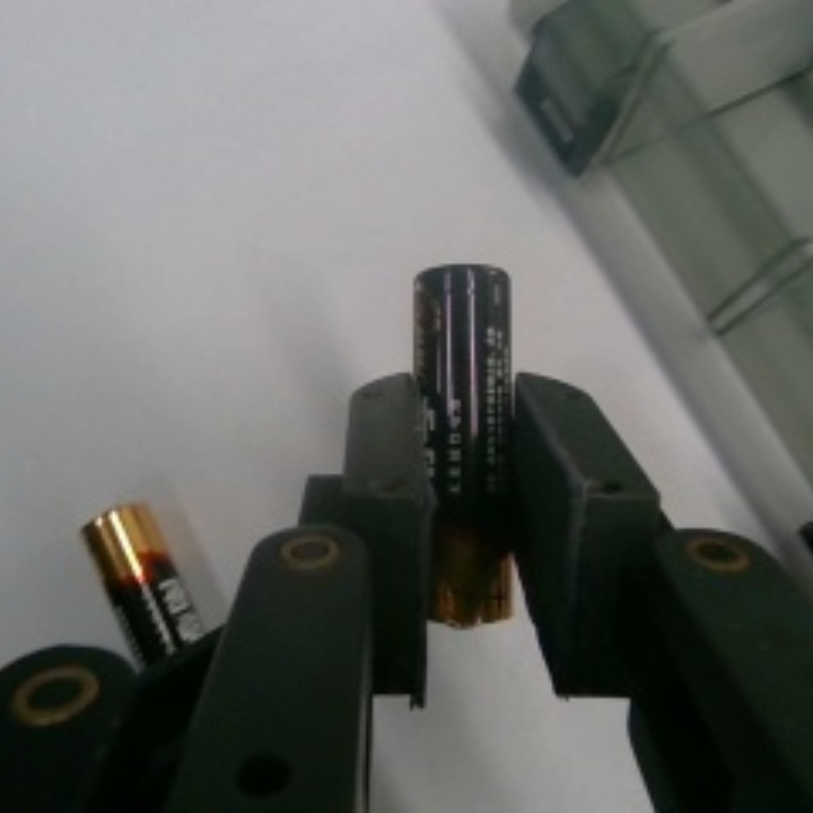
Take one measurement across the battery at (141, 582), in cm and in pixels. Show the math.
Physical size ≈ 1.3 cm
Edges: (110, 596), (175, 567)
Size in the image = sqrt((175 - 110)^2 + (596 - 567)^2) = 71 px
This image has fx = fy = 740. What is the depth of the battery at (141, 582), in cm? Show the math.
Depth = focal length * physical size / size in the image = 740 * 1.3 / 71 = 13.5 cm
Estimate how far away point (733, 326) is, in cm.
15.6
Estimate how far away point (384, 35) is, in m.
0.187
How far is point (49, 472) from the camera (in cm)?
15.9
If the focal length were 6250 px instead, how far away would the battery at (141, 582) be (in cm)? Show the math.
Depth = focal length * physical size / size in the image = 6250 * 1.3 / 71 = 114.4 cm
